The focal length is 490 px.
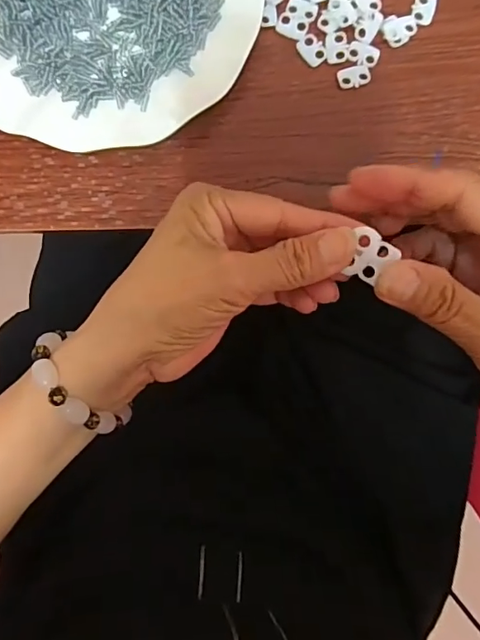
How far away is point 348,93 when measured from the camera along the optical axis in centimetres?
29.0

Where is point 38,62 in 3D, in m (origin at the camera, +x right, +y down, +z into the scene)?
(-0.121, -0.155, 0.270)

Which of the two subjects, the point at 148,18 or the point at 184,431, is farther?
the point at 184,431

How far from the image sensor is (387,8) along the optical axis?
0.943 ft

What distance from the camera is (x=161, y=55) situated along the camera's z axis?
0.275m

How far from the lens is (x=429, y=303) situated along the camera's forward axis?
0.700ft

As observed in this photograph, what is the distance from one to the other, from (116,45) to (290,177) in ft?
0.437

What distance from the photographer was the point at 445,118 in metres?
0.294

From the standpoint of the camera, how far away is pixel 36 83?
268 millimetres

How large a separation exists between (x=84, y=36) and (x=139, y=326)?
195 mm

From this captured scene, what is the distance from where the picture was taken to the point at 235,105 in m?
0.294

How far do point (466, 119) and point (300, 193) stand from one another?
0.352 ft

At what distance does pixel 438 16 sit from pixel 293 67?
0.090 metres

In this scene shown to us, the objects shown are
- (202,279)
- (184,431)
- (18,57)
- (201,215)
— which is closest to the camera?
(202,279)

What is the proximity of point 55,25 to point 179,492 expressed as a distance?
1.141ft

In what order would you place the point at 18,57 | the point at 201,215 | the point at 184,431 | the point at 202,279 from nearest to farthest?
1. the point at 202,279
2. the point at 201,215
3. the point at 18,57
4. the point at 184,431

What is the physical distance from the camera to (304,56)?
0.945 ft

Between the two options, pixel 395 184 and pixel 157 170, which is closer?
pixel 395 184

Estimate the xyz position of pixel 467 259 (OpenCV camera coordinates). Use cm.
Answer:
(11.1, -3.2, 25.7)

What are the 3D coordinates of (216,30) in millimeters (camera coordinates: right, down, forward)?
(-13, -169, 271)

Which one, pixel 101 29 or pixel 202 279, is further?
pixel 101 29

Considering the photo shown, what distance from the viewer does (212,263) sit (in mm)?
197
